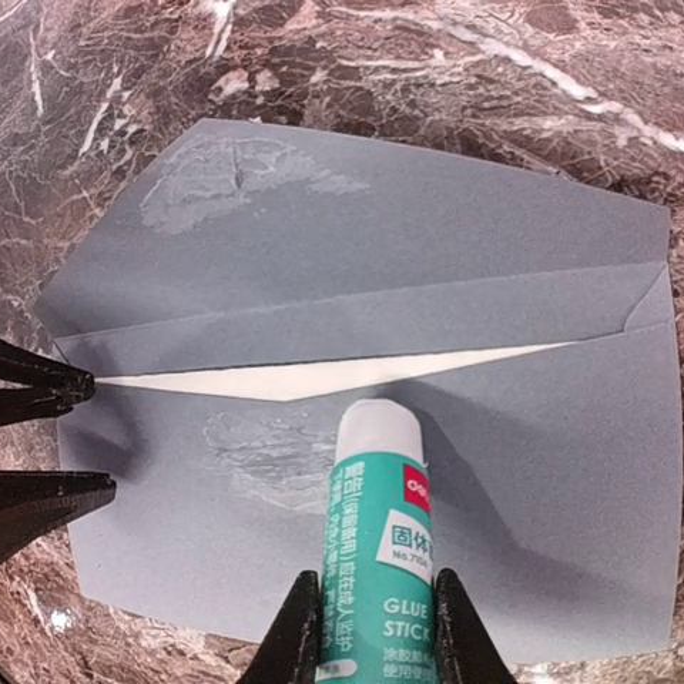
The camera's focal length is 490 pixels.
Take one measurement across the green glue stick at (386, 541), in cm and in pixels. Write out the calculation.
Real span: about 2.1 cm
Endpoints: (325, 541), (431, 541)
Span in pixels = 431 - 325 = 106 px
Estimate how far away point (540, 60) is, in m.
0.12
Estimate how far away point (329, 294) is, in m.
0.14
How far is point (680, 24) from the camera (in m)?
0.11
